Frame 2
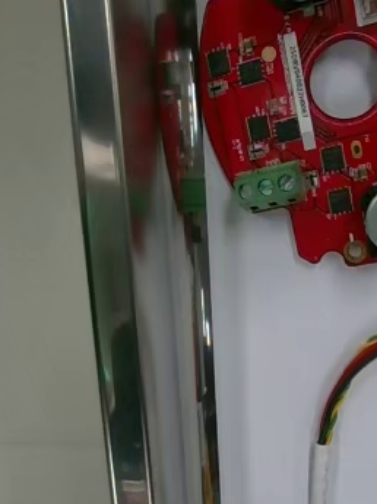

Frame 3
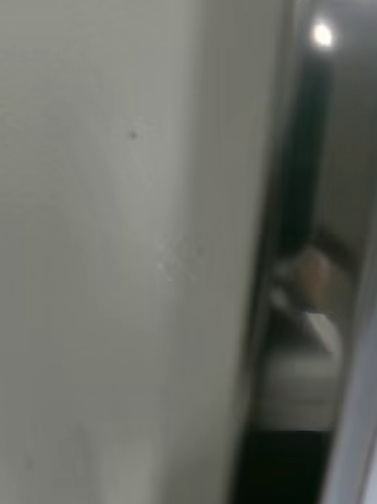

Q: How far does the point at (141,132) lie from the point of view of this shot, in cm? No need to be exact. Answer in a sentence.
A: Relative to the camera, the point at (141,132) sits at a depth of 8 centimeters.
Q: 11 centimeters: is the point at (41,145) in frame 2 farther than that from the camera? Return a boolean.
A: true
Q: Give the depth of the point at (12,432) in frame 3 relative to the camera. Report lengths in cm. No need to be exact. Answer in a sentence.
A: The estimated depth of the point at (12,432) in frame 3 from the camera is 10 centimeters.
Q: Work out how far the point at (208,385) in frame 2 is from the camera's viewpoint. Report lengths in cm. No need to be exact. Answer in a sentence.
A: Measured from the camera, the point at (208,385) in frame 2 is 16 centimeters away.
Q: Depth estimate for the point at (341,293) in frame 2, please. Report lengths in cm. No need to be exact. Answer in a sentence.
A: From the lens, the point at (341,293) in frame 2 is about 16 centimeters away.
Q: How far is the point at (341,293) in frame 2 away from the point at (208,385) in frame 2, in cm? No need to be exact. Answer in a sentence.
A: The real-world distance between the point at (341,293) in frame 2 and the point at (208,385) in frame 2 is approximately 5 centimeters.
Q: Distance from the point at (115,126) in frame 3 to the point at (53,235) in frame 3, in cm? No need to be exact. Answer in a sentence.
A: The actual distance between the point at (53,235) in frame 3 and the point at (115,126) in frame 3 is close to 2 centimeters.
